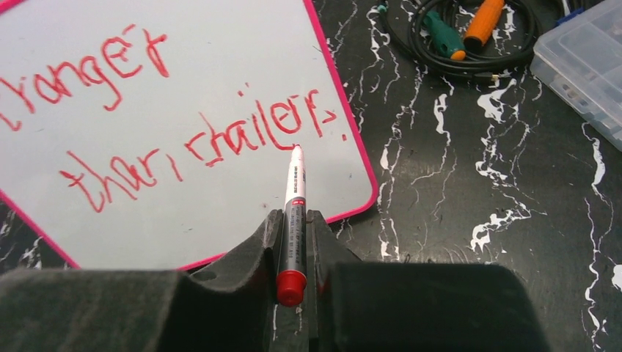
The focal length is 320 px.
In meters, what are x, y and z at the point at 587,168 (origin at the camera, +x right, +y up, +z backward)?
(0.261, 0.010, -0.296)

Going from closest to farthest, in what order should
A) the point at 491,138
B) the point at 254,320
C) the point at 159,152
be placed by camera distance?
the point at 254,320
the point at 159,152
the point at 491,138

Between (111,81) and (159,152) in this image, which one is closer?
(111,81)

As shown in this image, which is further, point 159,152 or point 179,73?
point 159,152

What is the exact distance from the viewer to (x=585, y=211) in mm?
284

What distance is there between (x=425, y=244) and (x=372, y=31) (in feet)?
0.973

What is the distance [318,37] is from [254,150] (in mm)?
111

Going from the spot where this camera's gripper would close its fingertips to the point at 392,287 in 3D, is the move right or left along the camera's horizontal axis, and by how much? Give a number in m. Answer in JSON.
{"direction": "right", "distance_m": 0.016}

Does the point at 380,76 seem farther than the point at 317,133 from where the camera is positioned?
Yes

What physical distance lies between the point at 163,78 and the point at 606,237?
0.401m

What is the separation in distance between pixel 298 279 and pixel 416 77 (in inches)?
13.81

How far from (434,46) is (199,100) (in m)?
0.296

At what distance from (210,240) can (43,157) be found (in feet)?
0.570

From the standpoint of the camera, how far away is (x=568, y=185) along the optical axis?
0.296 m

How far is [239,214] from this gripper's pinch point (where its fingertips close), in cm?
18.6

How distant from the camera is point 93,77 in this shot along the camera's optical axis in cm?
26.1

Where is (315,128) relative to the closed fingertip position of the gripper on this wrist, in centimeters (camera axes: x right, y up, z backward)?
(1.1, 6.2, -13.1)

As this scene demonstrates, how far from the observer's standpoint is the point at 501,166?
32.1 centimetres

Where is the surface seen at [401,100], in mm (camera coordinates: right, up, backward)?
(109, 96, -383)

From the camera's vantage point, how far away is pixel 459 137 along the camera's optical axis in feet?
1.131

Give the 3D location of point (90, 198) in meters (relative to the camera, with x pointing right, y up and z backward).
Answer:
(-0.222, -0.019, -0.316)

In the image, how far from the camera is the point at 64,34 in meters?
0.244

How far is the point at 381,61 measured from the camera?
0.413m

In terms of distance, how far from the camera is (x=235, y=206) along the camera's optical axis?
1.043 ft

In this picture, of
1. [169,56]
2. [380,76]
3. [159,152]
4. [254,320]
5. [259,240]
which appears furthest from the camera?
[380,76]

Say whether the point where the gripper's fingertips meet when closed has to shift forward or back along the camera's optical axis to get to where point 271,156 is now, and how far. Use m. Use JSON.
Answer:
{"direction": "forward", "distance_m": 0.143}

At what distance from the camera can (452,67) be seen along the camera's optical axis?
35.3 cm
